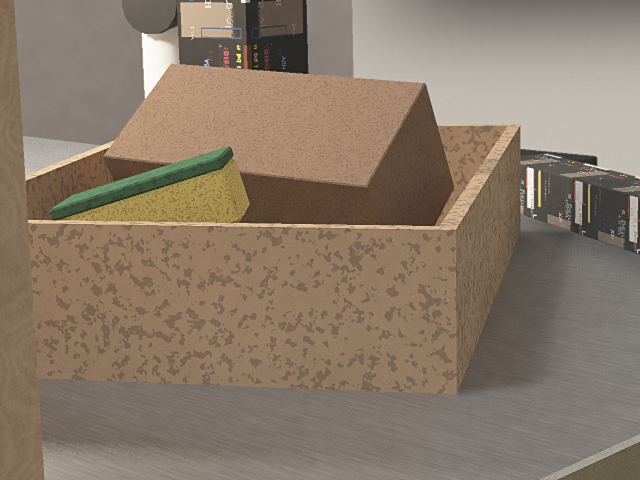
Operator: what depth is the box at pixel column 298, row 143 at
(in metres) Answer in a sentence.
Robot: From the look of it, the box at pixel column 298, row 143 is 0.83 m from the camera.
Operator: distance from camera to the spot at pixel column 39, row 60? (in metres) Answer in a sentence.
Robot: The range from the camera to the spot at pixel column 39, row 60 is 4.80 m.
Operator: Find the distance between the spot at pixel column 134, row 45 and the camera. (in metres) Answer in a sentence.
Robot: Looking through the camera, the spot at pixel column 134, row 45 is about 5.17 m away.
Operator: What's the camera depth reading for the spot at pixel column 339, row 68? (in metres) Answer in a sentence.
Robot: The depth of the spot at pixel column 339, row 68 is 6.27 m.
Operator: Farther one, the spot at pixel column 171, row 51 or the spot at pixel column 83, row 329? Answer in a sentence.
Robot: Comparing the spot at pixel column 171, row 51 with the spot at pixel column 83, row 329, the object at greater depth is the spot at pixel column 171, row 51.
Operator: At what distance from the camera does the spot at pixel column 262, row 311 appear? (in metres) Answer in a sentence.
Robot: From the viewpoint of this photo, the spot at pixel column 262, row 311 is 0.67 m away.
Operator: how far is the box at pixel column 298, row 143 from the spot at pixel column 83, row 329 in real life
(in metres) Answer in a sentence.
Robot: The actual distance between the spot at pixel column 83, row 329 and the box at pixel column 298, row 143 is close to 0.20 m.
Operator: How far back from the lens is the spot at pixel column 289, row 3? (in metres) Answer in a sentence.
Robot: The estimated depth of the spot at pixel column 289, row 3 from the camera is 1.13 m.
